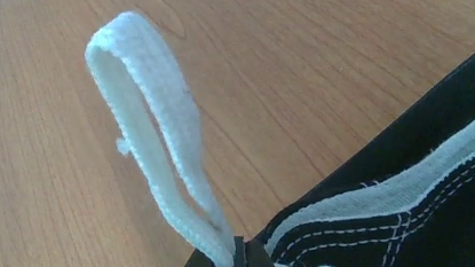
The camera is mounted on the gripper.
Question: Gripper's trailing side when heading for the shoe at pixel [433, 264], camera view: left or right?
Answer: Left.

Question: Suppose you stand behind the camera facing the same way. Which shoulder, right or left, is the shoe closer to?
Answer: Right.

